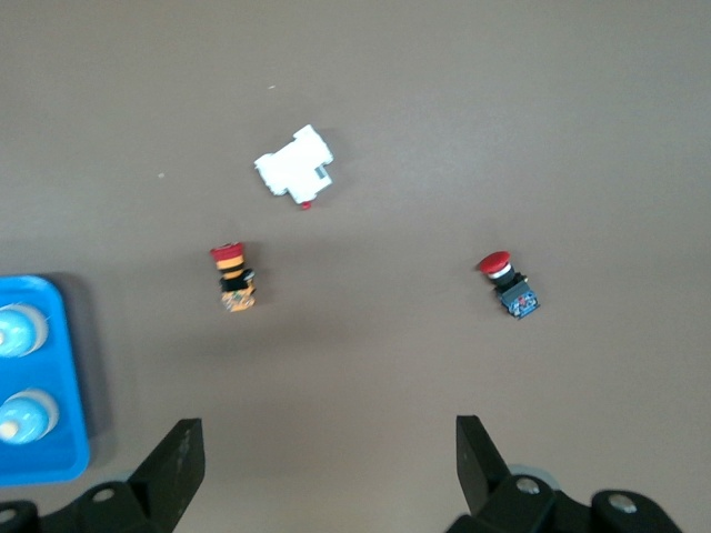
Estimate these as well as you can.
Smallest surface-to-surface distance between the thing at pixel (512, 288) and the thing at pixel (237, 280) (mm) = 263
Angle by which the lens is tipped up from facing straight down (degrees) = 9
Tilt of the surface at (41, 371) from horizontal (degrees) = 0
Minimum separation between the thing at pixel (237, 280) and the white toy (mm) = 70
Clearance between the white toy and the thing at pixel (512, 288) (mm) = 198
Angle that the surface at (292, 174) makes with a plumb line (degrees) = 88
